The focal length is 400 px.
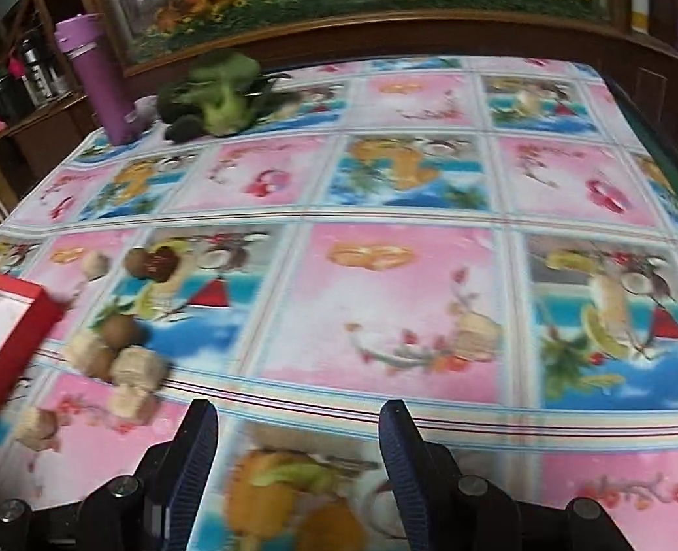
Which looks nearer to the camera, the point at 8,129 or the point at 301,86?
the point at 301,86

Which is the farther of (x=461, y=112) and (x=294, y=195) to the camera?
(x=461, y=112)

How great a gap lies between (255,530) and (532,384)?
0.467 feet

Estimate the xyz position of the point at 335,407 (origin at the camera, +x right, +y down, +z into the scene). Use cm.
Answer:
(-0.1, 6.1, 18.1)

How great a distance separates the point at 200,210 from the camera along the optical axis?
32.5 cm

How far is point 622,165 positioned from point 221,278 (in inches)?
14.16

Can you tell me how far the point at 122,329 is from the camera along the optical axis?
0.212m

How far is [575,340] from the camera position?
186 millimetres

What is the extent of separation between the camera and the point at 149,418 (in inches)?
7.31

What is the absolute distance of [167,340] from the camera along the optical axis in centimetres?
22.6

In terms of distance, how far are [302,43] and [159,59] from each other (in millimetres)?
520

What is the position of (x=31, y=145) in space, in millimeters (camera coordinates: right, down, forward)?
(-1299, -597, 1296)

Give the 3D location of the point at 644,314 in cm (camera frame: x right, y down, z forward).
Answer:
(18.2, 1.8, 18.8)

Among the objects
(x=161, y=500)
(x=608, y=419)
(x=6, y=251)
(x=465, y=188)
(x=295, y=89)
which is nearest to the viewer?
(x=161, y=500)

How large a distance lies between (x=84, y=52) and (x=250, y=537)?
582 millimetres

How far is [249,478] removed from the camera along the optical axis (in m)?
0.160

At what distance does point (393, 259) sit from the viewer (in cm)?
24.7

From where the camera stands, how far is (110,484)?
6.4 centimetres

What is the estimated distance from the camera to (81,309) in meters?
0.261

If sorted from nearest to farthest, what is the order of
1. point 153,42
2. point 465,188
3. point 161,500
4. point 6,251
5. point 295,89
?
point 161,500, point 465,188, point 6,251, point 295,89, point 153,42

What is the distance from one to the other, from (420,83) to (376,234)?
0.927 ft

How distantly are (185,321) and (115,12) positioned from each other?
1516 millimetres

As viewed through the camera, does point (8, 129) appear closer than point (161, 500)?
No
